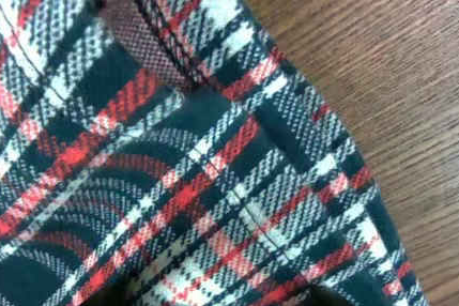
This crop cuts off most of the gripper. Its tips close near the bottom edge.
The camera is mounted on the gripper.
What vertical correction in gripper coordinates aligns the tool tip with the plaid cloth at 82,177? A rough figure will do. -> up 3 centimeters
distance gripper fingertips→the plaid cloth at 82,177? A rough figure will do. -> 5 centimeters
